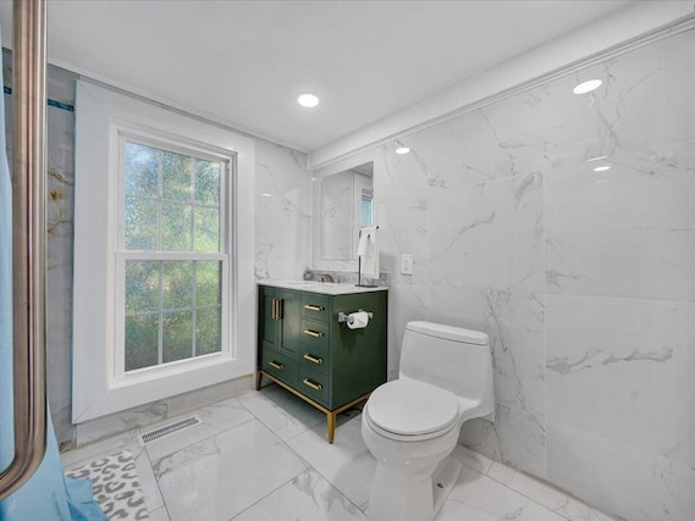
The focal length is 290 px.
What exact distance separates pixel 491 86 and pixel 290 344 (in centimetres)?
204

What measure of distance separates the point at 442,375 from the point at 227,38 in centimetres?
206

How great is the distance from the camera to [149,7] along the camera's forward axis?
49.2 inches

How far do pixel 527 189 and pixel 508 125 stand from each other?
382mm

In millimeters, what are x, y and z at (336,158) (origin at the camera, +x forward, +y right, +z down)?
(2575, -106, -900)

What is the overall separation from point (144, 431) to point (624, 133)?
301 cm

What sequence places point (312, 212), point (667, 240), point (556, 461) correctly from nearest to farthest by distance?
point (667, 240), point (556, 461), point (312, 212)

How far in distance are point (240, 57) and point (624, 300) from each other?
2.18 metres

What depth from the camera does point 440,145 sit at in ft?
6.27

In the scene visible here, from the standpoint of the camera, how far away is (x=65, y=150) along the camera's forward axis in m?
1.61

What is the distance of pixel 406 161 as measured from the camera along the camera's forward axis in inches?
82.1

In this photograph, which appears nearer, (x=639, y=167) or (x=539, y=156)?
(x=639, y=167)

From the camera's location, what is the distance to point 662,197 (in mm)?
1233

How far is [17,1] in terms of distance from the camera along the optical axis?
1.26ft

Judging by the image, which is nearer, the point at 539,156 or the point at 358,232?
the point at 539,156

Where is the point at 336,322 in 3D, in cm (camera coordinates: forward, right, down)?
(181, -7, 38)

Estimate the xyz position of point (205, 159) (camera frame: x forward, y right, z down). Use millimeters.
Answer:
(2262, -1116, -795)

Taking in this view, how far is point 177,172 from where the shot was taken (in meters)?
2.13

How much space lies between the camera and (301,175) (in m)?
2.79

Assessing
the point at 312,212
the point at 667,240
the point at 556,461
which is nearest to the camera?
the point at 667,240

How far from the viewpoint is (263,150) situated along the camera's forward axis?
249cm

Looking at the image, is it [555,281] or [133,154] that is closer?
[555,281]

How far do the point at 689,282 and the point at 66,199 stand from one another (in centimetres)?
296
